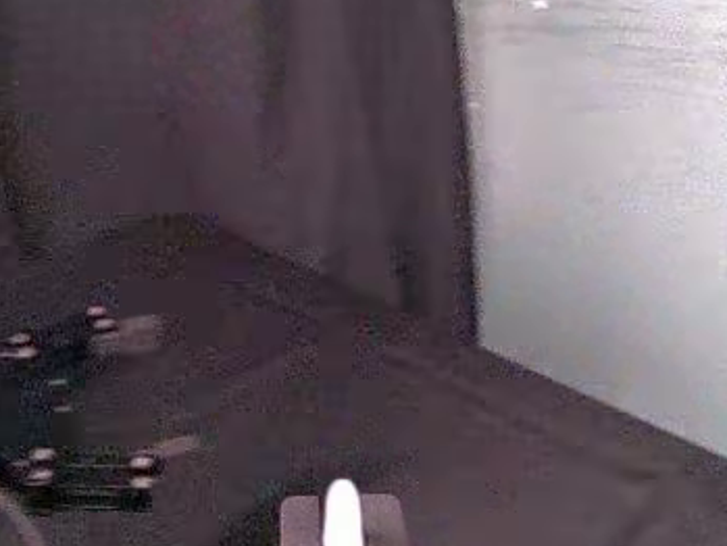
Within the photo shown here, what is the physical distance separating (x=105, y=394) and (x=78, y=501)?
24.6 centimetres

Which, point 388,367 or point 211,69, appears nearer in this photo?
point 388,367

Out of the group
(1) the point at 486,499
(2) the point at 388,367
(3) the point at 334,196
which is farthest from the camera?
(3) the point at 334,196

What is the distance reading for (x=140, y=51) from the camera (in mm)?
791

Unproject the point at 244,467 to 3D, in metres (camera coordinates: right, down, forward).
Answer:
(-0.074, 0.119, 0.507)

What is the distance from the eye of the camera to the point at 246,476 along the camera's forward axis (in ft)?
1.645

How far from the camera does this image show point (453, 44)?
85.6 cm

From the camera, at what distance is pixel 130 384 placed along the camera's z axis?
0.594 m

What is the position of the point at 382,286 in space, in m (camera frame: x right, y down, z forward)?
(0.020, 0.015, 0.988)

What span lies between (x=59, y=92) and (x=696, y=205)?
607 millimetres

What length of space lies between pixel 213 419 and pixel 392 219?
0.454m

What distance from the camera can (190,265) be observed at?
0.763 meters

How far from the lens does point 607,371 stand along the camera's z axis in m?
0.922

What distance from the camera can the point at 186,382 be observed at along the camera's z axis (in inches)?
23.30

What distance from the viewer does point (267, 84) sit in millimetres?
860

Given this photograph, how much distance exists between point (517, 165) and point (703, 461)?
481 mm

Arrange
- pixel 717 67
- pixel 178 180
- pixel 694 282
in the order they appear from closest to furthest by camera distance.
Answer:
pixel 717 67, pixel 694 282, pixel 178 180

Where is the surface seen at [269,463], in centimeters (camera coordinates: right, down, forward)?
(-5.8, 11.6, 50.9)

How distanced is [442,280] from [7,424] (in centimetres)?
66.6

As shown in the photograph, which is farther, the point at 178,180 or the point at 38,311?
the point at 178,180

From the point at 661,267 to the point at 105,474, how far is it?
625 millimetres

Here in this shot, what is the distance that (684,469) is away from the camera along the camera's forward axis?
47.2 centimetres

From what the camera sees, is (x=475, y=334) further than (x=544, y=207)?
Yes
